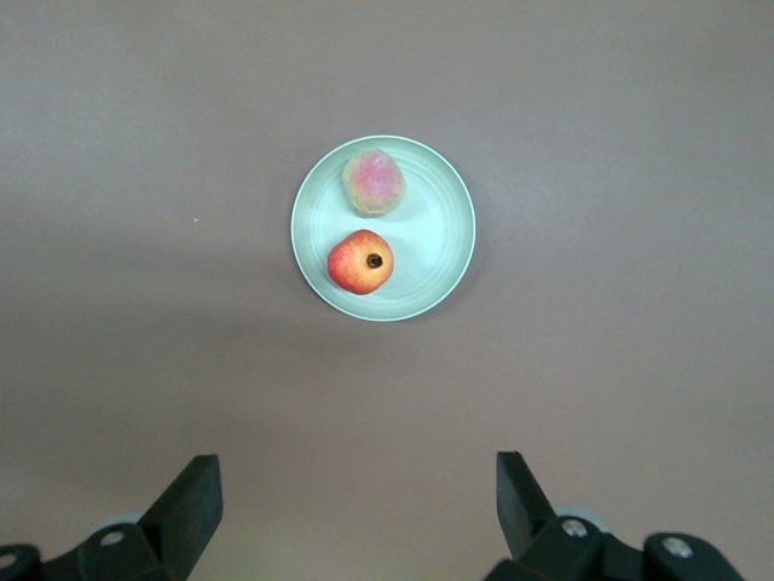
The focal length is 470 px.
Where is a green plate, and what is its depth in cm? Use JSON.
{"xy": [428, 230], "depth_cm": 58.9}
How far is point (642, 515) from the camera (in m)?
0.637
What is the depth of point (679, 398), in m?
0.612
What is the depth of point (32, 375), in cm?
62.8
